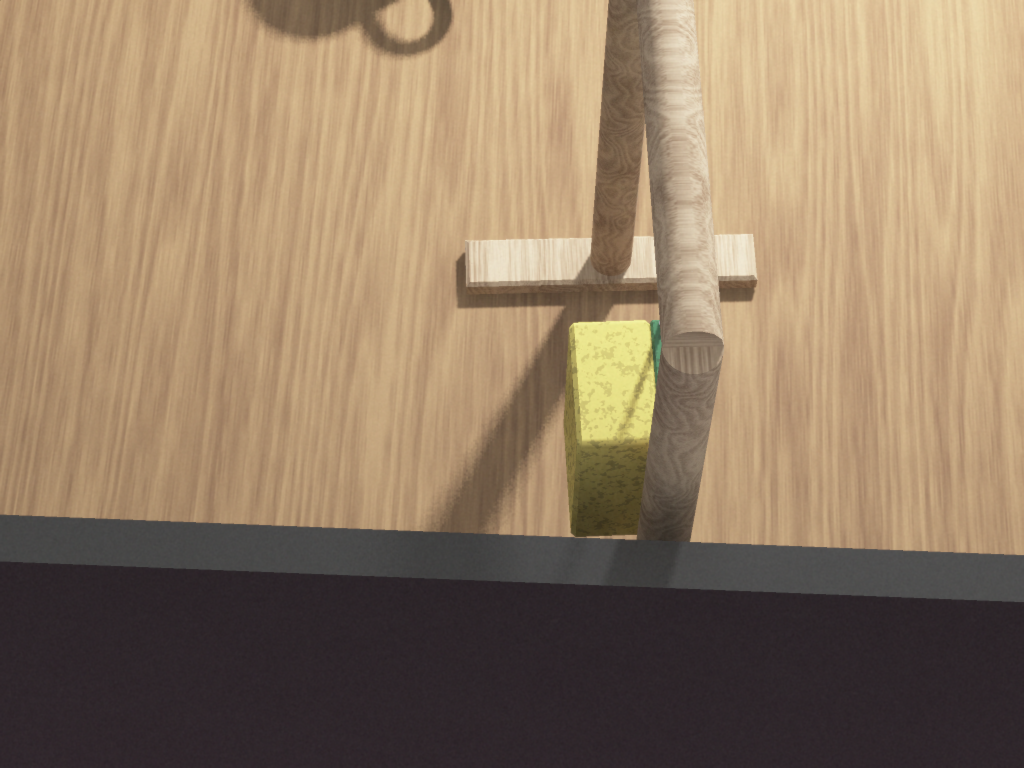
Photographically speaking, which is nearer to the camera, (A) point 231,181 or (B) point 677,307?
(B) point 677,307

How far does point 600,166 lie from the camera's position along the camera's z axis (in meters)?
1.205

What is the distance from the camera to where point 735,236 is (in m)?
1.302

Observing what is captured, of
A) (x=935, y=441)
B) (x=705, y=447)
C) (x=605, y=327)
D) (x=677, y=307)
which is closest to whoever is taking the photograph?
(x=677, y=307)

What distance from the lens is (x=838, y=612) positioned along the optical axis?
0.921 metres

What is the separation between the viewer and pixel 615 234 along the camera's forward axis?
1251mm

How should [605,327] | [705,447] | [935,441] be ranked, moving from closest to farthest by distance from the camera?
[705,447], [605,327], [935,441]

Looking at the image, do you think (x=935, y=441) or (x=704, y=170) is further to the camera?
(x=935, y=441)

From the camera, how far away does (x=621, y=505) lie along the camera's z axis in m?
1.004

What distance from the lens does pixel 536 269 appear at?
4.232ft

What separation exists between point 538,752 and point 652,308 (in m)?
0.310

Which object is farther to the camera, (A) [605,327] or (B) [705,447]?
(A) [605,327]

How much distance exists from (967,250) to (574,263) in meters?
0.221

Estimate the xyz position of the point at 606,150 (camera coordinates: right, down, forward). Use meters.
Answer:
(0.048, -0.118, 1.188)

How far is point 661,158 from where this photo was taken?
0.887 m

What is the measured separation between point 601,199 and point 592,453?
0.296 metres

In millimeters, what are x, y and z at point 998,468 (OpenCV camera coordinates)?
(258, 45, 1247)

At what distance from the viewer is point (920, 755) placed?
105.7 centimetres

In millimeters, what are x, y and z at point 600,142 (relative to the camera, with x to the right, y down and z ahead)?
(45, -122, 1189)

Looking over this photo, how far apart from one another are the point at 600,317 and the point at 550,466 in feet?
0.315

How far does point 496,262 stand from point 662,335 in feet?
1.449

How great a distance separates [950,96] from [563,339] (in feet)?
0.917

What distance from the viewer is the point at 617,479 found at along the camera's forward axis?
98.2cm
